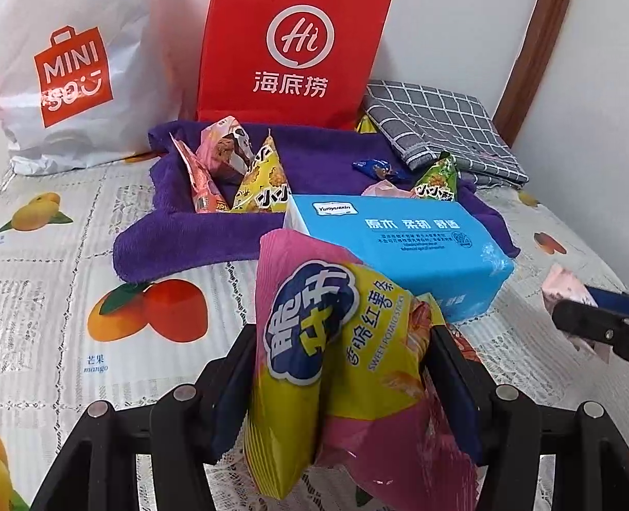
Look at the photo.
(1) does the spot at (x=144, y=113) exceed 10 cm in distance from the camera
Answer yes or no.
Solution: yes
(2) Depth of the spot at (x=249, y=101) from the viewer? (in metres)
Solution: 0.354 m
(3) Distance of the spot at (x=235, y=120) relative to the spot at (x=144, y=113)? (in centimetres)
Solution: 11.6 cm
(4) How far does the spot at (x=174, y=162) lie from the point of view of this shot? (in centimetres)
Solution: 25.5 cm
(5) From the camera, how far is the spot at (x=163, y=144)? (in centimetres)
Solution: 31.5 cm
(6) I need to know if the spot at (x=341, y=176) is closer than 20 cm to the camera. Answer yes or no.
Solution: no
